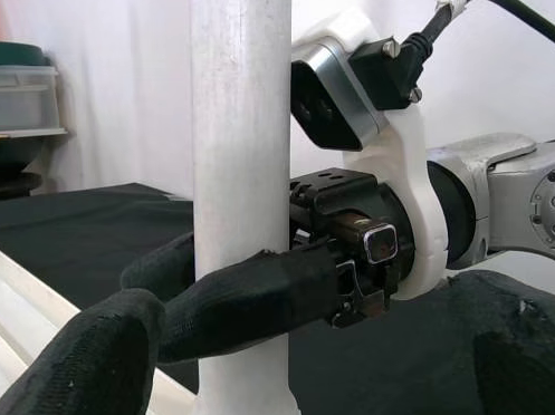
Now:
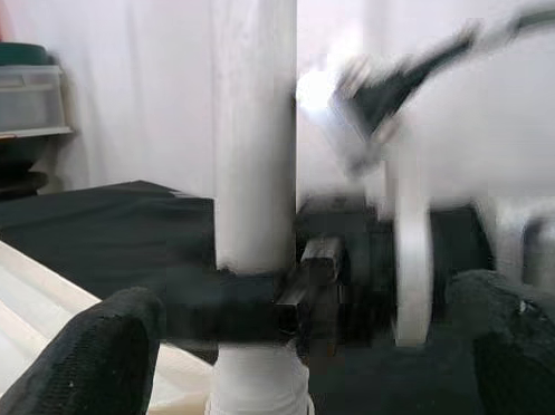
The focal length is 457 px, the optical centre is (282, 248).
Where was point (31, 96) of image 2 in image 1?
[26, 96]
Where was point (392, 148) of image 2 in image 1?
moved
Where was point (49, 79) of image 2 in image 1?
[44, 80]
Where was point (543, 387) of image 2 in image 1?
on the gripper
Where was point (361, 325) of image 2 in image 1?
moved
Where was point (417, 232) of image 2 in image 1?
moved
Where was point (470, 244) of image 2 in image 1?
moved
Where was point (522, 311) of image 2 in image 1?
on the gripper
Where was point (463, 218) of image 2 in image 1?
moved
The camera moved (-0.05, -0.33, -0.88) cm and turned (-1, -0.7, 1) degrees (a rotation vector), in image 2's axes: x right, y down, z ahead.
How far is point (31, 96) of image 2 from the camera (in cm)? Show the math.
In image 1: (26, 96)
Lens distortion: small
With the camera's turn undone = (26, 96) rotated by (1, 0.7, -1) degrees = (29, 93)
Parallax in y = 93 - 96 = -3 px, too small to triangulate
Depth ≈ 103.2 cm
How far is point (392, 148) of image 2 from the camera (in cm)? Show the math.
In image 1: it moved, so can't triangulate
Depth ≈ 15.8 cm
